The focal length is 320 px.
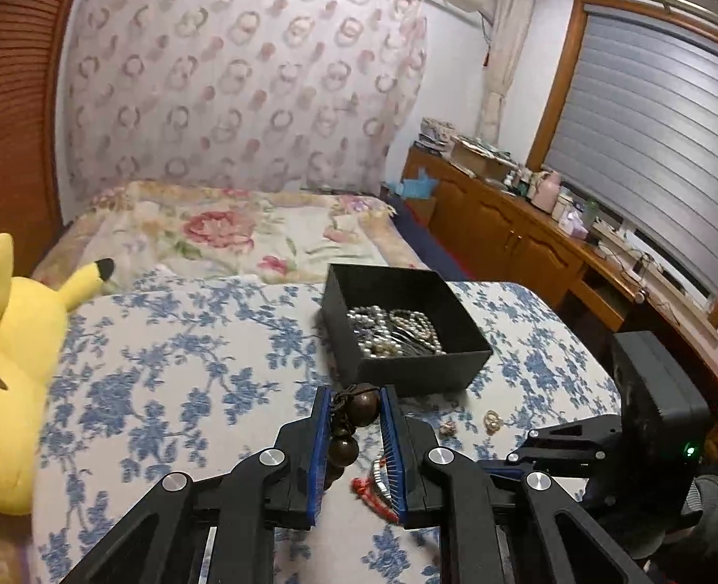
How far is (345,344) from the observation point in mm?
262

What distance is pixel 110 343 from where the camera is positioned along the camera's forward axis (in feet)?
0.752

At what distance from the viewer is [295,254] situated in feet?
3.224

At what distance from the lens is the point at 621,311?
1.015 meters

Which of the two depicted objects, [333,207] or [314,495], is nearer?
[314,495]

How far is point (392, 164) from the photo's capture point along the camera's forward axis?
2253 millimetres

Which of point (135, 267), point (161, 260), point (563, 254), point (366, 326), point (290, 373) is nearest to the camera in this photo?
point (290, 373)

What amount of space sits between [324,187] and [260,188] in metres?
0.446

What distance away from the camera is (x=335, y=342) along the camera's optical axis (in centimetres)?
28.9

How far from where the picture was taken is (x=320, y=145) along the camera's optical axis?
1.961 meters

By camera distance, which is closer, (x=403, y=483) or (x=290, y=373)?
(x=403, y=483)

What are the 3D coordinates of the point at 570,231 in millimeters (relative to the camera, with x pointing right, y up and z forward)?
(1016, 310, 1285)

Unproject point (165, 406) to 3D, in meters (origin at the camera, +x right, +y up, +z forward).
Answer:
(-0.150, -0.086, 0.203)

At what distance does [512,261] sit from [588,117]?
3.642 ft

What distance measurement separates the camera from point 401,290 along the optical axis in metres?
0.355

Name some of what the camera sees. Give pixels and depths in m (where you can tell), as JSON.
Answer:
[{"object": "cluttered wooden dresser", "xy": [539, 222], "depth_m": 1.346}, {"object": "black box", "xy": [404, 326], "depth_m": 0.338}, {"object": "brown wooden bead bracelet", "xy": [352, 420]}]

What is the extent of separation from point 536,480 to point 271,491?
67 millimetres

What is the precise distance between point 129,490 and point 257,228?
1008 millimetres
